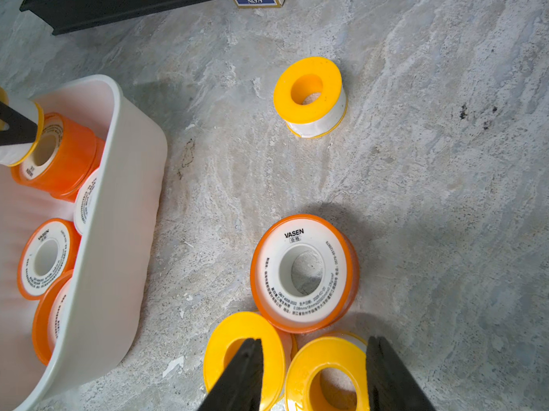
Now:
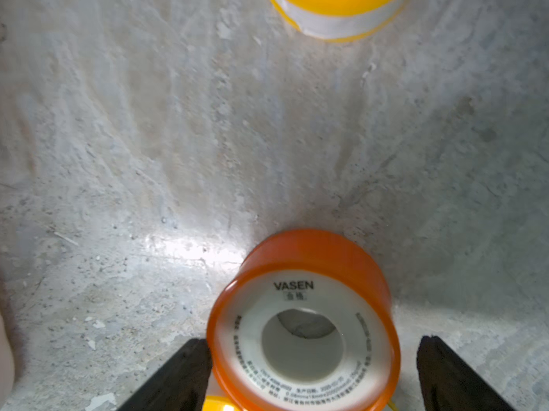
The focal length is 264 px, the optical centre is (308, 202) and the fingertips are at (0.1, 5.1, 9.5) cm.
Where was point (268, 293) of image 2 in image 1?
[282, 240]
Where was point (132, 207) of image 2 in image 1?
[223, 222]
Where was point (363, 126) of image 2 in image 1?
[330, 167]
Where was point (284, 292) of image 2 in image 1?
[290, 238]
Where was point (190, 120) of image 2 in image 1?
[255, 178]
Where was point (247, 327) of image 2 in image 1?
[272, 264]
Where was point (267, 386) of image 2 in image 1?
[282, 304]
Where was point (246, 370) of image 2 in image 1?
[271, 295]
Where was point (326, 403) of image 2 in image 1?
[317, 311]
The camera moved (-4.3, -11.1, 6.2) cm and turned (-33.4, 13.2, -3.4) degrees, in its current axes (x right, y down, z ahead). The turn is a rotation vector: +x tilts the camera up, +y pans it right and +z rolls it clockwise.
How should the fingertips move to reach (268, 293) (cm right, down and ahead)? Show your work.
Match in image 1: (282, 240)
Lens distortion: small
With the camera's turn undone = (282, 240) rotated by (33.4, -13.2, 3.4) degrees = (213, 70)
Disparity in y = 70 - 293 = -223 px
Pixels from centre = 70 - 202 = -132 px
Depth = (focal length × move down - pixels from centre × move ahead) / disparity = (264 × (-11.1) - (-132) × 6.2) / (-223) = (-2930.4 - (-818.4)) / (-223) = -2112 / (-223) = 9.5 cm
Right of the camera ≈ -1.4 cm
Down from the camera ≈ 3.0 cm
Offset = (right, down, depth) - fingertips = (-1.4, 3.0, 9.5) - (0.1, 5.1, 9.5) = (-1.5, -2.1, 0.0) cm
Between the fingers? no
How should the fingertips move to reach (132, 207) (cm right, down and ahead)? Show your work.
Match in image 1: (223, 222)
Lens distortion: small
With the camera's turn undone = (223, 222) rotated by (33.4, -13.2, 3.4) degrees = (131, 37)
Disparity in y = 37 - 207 = -170 px
Pixels from centre = 37 - 202 = -165 px
Depth = (focal length × move down - pixels from centre × move ahead) / disparity = (264 × (-11.1) - (-165) × 6.2) / (-170) = (-2930.4 - (-1023)) / (-170) = -1907.4 / (-170) = 11.2 cm
Right of the camera = (x - centre x) × depth / focal length = (132 - 308) × 11.2 / 264 = -7.5 cm
Down from the camera = (y - centre y) × depth / focal length = (207 - 202) × 11.2 / 264 = 0.2 cm
Offset = (right, down, depth) - fingertips = (-7.5, 0.2, 11.2) - (0.1, 5.1, 9.5) = (-7.6, -4.9, 1.7) cm
Between the fingers? no
